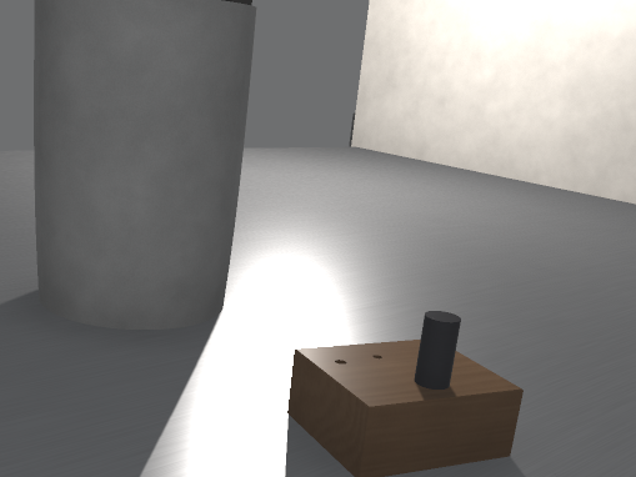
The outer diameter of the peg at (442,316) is 15 millimetres.
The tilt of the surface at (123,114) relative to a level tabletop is 89 deg.
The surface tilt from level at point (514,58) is 90 deg.
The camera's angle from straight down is 78 deg.
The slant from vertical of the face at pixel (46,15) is 0 deg.
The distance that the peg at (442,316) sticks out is 29 millimetres.
